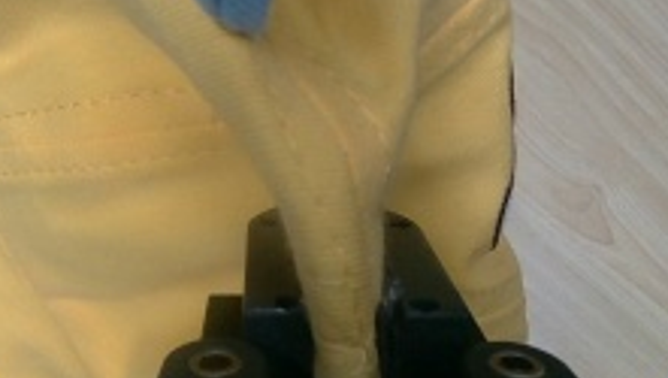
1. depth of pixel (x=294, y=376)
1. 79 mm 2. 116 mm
1
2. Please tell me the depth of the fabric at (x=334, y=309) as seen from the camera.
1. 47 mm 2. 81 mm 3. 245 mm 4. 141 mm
2
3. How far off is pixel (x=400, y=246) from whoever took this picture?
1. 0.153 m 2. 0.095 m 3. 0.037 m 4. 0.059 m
2
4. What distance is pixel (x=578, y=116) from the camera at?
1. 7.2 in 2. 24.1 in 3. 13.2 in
3
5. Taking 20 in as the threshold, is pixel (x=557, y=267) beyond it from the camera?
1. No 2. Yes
1
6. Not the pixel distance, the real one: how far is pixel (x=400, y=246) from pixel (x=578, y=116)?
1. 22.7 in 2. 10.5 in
2
